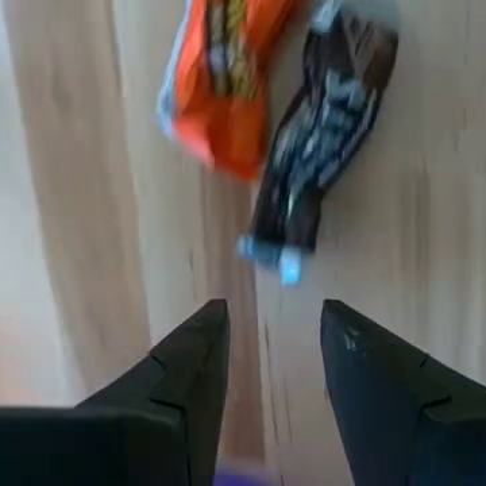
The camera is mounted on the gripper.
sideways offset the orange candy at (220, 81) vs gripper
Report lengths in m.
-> left: 0.016 m
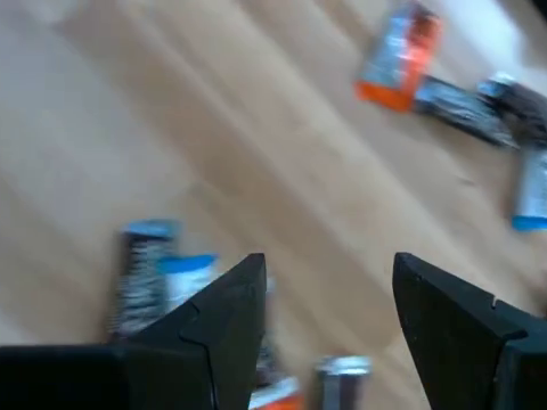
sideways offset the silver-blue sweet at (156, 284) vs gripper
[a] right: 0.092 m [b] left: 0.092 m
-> [b]
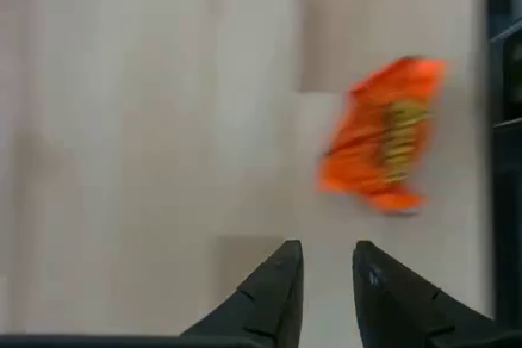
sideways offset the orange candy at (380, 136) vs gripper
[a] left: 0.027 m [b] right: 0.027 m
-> [b]
